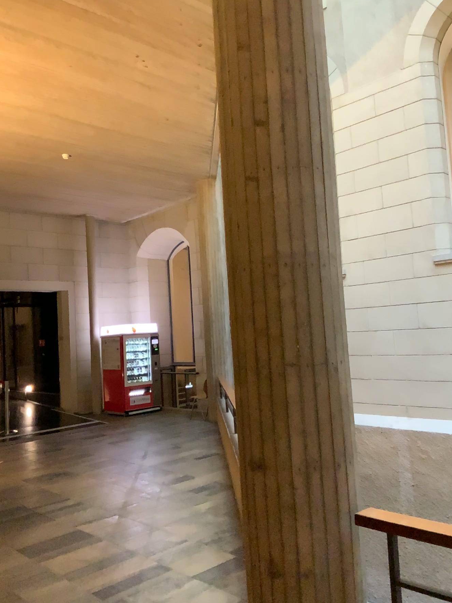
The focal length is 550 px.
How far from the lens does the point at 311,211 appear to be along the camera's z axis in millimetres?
2389

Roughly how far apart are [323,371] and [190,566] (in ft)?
7.89

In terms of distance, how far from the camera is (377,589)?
2.39 metres

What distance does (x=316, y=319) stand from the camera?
2.36 meters

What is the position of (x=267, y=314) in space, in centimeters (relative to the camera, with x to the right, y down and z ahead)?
(18, 6, 236)

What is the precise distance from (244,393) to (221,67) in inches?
58.9

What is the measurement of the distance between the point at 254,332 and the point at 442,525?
103cm

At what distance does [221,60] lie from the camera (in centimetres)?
250

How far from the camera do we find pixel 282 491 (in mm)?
2317

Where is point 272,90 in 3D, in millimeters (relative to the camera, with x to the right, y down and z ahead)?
(206, -929, 2393)

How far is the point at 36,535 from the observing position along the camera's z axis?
4.72 metres

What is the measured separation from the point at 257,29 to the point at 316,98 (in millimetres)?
407

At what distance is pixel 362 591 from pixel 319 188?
5.84 ft

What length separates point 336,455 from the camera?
2352 millimetres

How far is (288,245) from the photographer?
2343 millimetres

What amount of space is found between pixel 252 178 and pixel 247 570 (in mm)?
1725

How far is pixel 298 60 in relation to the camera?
95.7 inches

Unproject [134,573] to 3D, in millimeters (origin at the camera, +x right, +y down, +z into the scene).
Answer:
(-655, 1938, 3936)
